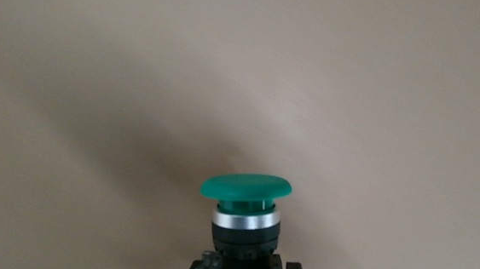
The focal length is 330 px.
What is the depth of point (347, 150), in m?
0.228
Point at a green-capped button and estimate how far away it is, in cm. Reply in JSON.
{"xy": [243, 194], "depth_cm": 13.2}
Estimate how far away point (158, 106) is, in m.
0.213
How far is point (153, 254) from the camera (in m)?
0.224
